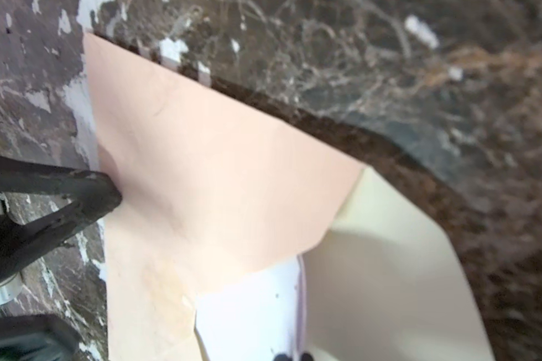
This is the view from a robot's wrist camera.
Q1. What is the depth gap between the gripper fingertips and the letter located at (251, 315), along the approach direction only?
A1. approx. 17 millimeters

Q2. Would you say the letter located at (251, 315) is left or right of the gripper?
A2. left

